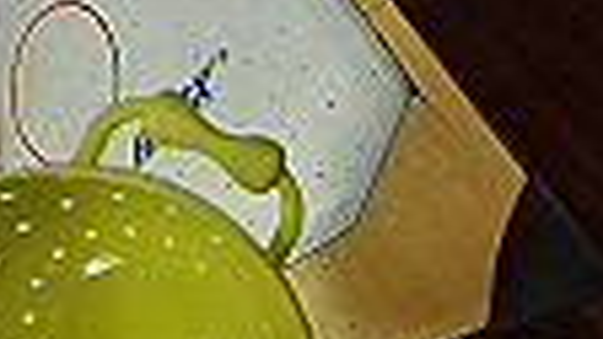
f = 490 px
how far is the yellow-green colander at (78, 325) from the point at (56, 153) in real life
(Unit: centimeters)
Close to 23.7cm.
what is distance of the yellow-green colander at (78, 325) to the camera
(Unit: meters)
Depth: 0.158m.
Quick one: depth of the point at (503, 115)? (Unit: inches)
About 36.5in.
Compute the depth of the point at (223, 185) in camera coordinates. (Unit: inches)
11.2in from the camera.
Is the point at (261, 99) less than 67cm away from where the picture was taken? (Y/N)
Y
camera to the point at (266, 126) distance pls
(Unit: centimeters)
Roughly 26.9cm.
